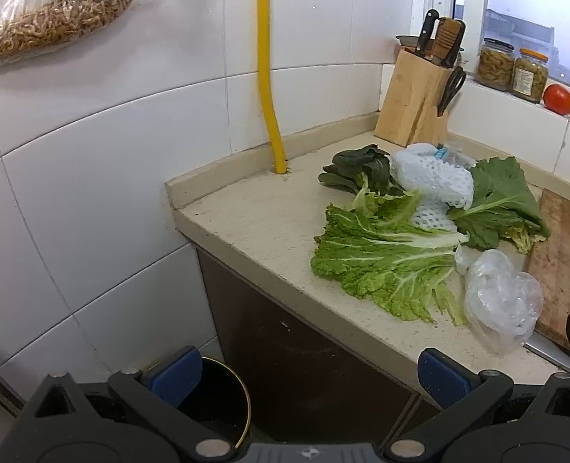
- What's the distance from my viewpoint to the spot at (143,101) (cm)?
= 38.2
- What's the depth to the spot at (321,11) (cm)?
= 51.9
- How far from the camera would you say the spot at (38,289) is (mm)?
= 353
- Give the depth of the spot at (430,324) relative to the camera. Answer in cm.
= 27.7
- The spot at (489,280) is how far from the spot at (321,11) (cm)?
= 53.6
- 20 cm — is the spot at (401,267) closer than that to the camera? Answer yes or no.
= no
